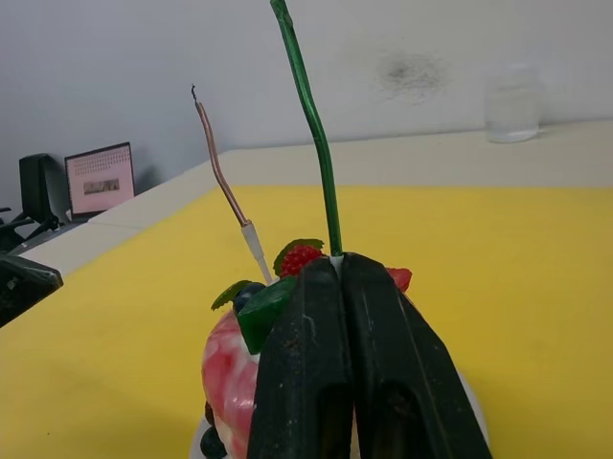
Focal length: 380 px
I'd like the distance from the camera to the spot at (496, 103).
about 52.5 cm
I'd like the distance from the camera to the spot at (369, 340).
about 6.4 cm
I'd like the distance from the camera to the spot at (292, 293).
about 7.8 cm
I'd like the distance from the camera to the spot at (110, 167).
about 124.8 cm
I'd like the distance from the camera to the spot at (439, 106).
about 64.2 cm
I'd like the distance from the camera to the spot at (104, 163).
about 126.1 cm
